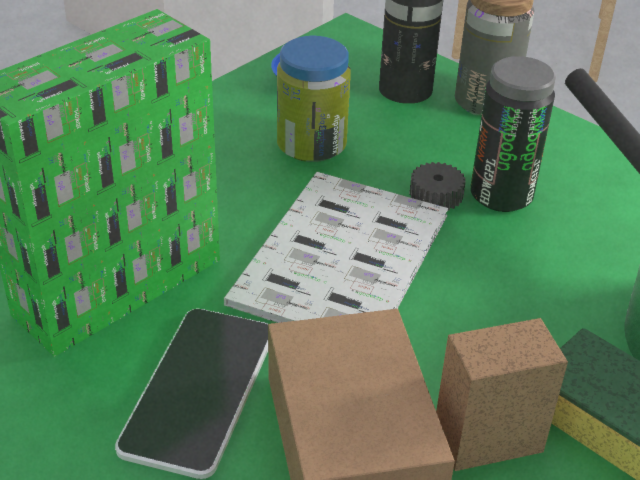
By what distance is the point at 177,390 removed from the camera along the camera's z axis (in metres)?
0.781

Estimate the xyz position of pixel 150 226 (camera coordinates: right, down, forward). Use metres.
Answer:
(-0.136, -0.011, 0.820)

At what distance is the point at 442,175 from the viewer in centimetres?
98.1

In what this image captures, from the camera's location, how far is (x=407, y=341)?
0.755m

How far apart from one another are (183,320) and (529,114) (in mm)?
349

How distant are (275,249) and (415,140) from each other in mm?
235

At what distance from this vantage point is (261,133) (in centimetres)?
106.3

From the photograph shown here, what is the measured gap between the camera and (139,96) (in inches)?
29.24

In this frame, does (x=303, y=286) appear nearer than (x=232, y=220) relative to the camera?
Yes

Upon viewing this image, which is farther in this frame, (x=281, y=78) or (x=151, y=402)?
(x=281, y=78)

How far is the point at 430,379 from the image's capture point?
0.808 metres

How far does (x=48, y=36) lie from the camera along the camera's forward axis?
114.69 inches

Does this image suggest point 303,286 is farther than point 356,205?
No

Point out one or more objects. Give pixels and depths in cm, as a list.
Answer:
- box (106, 176): 75.8 cm
- gear (438, 184): 97.0 cm

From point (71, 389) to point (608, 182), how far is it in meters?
0.556

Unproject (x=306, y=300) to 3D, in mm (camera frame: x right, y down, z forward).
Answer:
(-11, 51, 860)

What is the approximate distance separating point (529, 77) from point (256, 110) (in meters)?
0.321

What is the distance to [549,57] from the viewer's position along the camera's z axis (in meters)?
2.907
